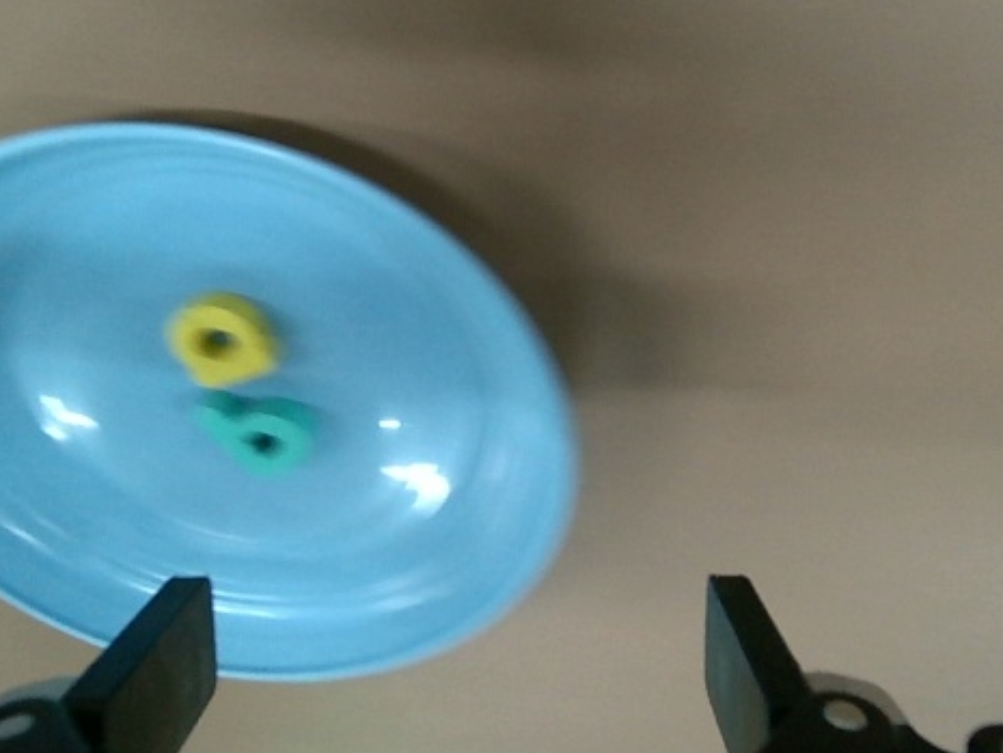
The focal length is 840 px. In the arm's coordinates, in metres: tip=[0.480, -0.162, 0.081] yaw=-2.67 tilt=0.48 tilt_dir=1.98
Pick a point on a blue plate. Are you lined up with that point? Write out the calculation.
Blue plate: at (18, 398)
Where the gripper would land: (483, 360)
Error right in the picture ~ -0.140 m
Error up in the picture ~ -0.019 m
Picture right, in the arm's axes = (cos(yaw), sin(yaw)) = (cos(-2.67), sin(-2.67)) = (-0.891, -0.454)
Picture up, in the arm's axes = (-sin(yaw), cos(yaw)) = (0.454, -0.891)
Move = error right * picture right + error up * picture up = -0.140 * (-0.891, -0.454) + (-0.019) * (0.454, -0.891) = (0.116, 0.080) m
Target = tip + move = (0.480, -0.162) + (0.116, 0.080) = (0.596, -0.082) m
Length of the move = sqrt(0.116**2 + 0.080**2) = 0.141 m
Lined up (within 0.02 m)? 0.141 >= 0.02, so no
